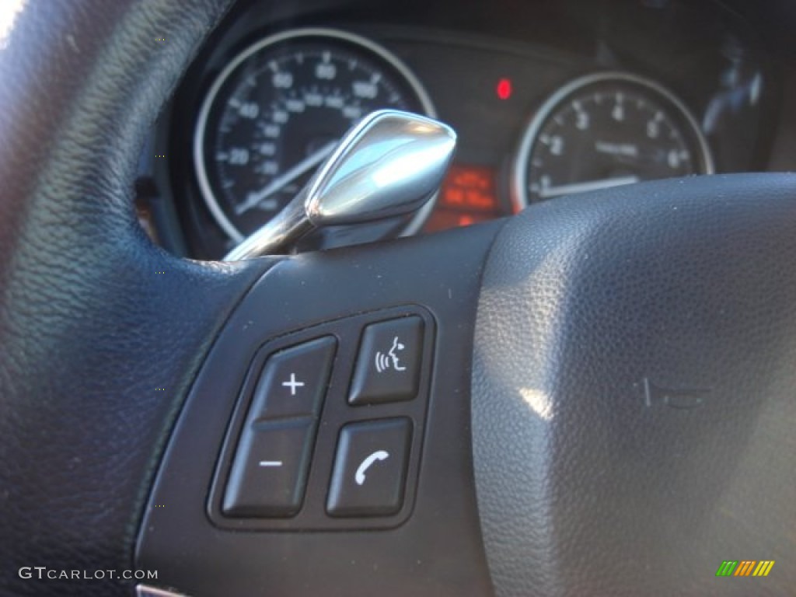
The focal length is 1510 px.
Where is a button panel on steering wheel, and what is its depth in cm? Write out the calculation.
Location: (329, 427)
Opposite edges: (241, 527), (427, 312)
Apparent size = √((427 - 241)² + (527 - 312)²) = 284 px
Real size ≈ 5.3 cm
Distance from the camera = focal length · real size / apparent size = 1510 · 5.3 / 284 = 28.2 cm
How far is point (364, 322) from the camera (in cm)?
29.5
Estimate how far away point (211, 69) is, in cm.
52.5
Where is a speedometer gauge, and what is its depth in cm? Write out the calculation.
Location: (291, 120)
Opposite edges: (200, 189), (382, 47)
Apparent size = √((382 - 200)² + (189 - 47)²) = 231 px
Real size ≈ 8.3 cm
Distance from the camera = focal length · real size / apparent size = 1510 · 8.3 / 231 = 54.3 cm
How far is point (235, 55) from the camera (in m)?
0.529
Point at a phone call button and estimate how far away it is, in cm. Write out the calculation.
Location: (370, 469)
Opposite edges: (350, 516), (391, 419)
Apparent size = √((391 - 350)² + (516 - 419)²) = 105 px
Real size ≈ 1.9 cm
Distance from the camera = focal length · real size / apparent size = 1510 · 1.9 / 105 = 27.3 cm
